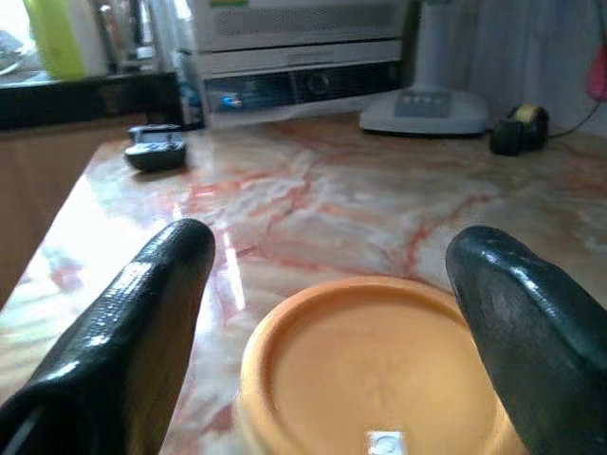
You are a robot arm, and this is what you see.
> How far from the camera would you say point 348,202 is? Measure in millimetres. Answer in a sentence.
Point 348,202 is at a depth of 490mm.
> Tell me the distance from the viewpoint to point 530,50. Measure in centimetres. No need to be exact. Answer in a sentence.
The z-distance from the camera to point 530,50 is 80cm.
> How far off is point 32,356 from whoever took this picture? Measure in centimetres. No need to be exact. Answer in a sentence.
The distance between the lens and point 32,356 is 28cm.
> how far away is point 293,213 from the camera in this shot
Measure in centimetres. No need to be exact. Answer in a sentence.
Measured from the camera, point 293,213 is 47cm away.
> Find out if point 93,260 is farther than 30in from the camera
No.
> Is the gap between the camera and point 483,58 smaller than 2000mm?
Yes.
